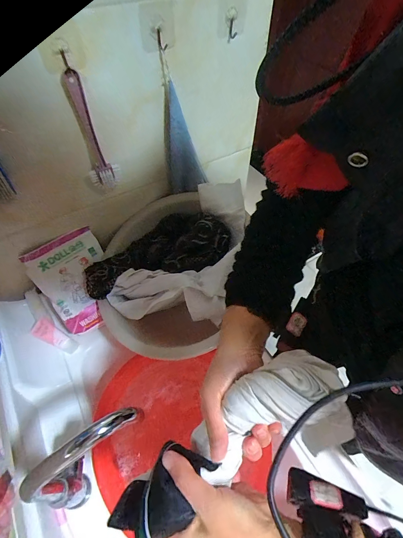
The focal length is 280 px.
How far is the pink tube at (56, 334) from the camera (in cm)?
60.5
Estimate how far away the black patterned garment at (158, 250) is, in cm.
59.9
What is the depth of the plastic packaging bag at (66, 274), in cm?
59.6
